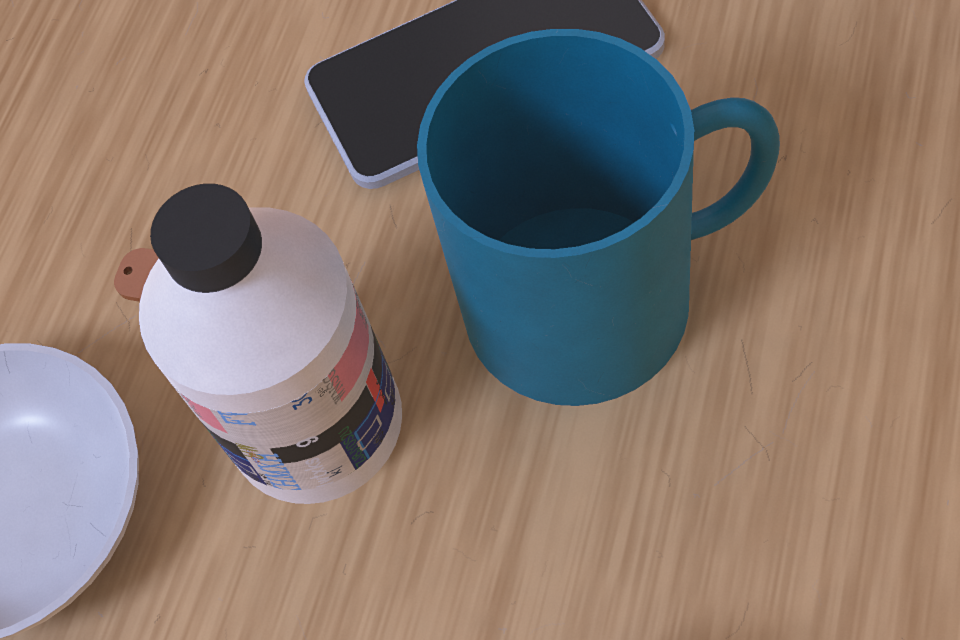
How far into the scene is the bottle at (268, 344), counting from the camera?
(a) 40.4cm
(b) 20.9cm
(c) 78.0cm
(d) 10.8cm
-> a
How far into the scene is pixel (131, 442), counting from the camera?
(a) 12.8cm
(b) 48.2cm
(c) 24.8cm
-> b
How far into the scene is the mug at (575, 180), counting from the camera?
(a) 51.9cm
(b) 25.3cm
-> a
How far into the scene is pixel (564, 270), counting from the camera?
(a) 41.0cm
(b) 138.8cm
(c) 75.5cm
-> a
How far into the scene is pixel (625, 106), counting from the camera?
(a) 46.5cm
(b) 32.8cm
(c) 65.8cm
-> a
How far into the scene is pixel (552, 17), counting from the camera?
(a) 57.9cm
(b) 122.5cm
(c) 259.2cm
-> a
